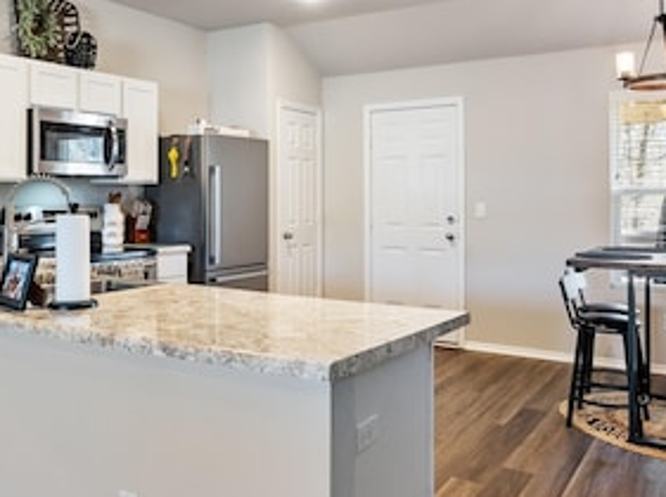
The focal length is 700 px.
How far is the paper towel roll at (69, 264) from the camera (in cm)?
217.2
